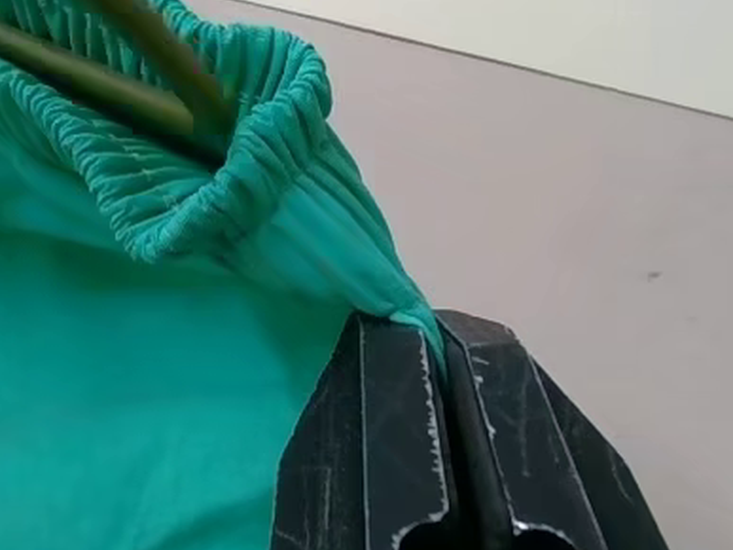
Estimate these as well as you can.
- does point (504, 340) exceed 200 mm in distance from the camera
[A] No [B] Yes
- A
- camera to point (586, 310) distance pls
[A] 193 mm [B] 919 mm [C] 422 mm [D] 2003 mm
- A
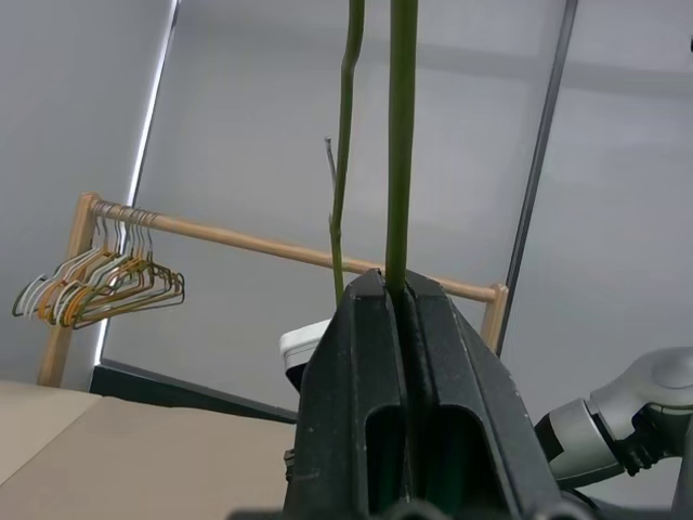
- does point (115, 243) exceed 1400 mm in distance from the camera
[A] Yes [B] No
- B
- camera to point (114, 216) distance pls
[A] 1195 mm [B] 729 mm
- B
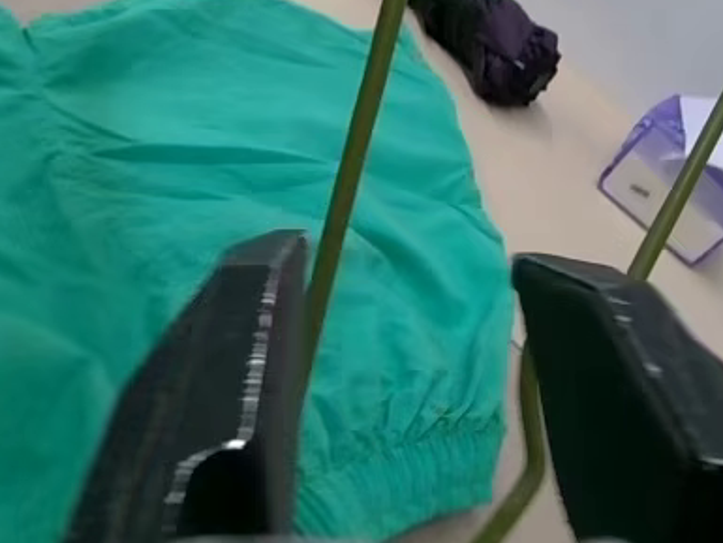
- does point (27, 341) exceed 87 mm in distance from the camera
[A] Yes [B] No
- A
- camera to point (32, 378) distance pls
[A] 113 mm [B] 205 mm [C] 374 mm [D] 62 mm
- B
